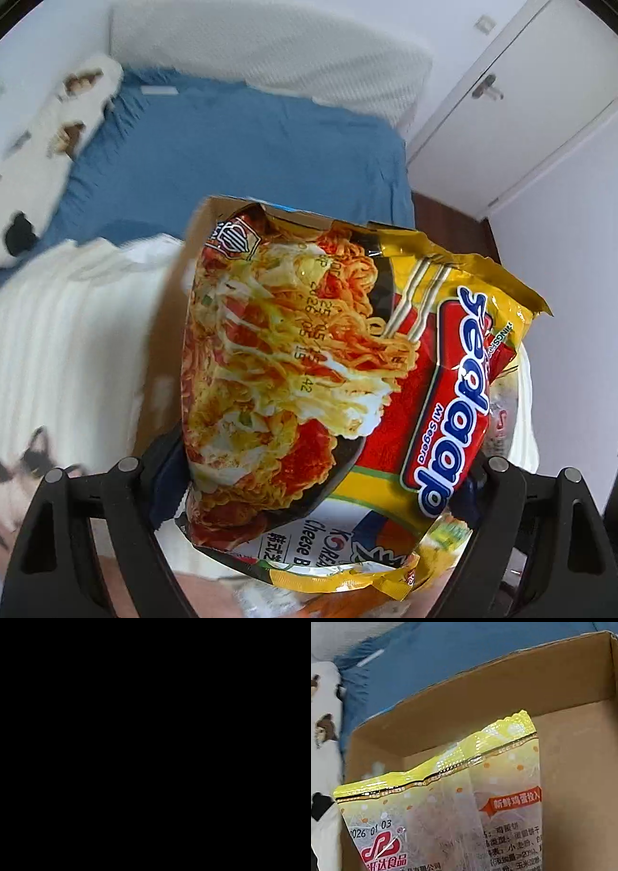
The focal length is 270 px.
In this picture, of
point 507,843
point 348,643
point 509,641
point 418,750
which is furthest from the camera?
point 348,643

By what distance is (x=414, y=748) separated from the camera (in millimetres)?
411

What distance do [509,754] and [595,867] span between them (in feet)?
0.724

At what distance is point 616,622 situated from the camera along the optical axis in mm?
887

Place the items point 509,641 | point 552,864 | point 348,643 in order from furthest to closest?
point 348,643 > point 509,641 > point 552,864

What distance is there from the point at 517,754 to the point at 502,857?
0.032 metres

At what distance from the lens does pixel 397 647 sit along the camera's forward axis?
1315mm

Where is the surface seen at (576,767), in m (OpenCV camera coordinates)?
(0.124, 0.019, 0.280)

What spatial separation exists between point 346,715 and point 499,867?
1.340m

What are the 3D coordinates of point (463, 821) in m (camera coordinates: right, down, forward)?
(0.000, 0.022, 0.078)

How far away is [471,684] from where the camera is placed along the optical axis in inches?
11.84

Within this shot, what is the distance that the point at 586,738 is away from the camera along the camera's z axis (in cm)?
28.9

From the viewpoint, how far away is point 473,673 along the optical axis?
0.944 ft

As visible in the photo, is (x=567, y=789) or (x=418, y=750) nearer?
(x=567, y=789)

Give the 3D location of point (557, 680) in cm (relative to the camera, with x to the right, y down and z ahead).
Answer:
(10.1, -7.9, 28.4)

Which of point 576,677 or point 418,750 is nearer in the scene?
point 576,677

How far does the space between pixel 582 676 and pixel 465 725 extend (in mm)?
163

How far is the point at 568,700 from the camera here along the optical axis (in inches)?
12.10

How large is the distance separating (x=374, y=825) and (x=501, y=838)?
0.040 metres

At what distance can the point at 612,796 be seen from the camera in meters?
0.248

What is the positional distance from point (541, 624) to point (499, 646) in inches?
7.75

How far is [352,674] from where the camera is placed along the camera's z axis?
135.4 centimetres
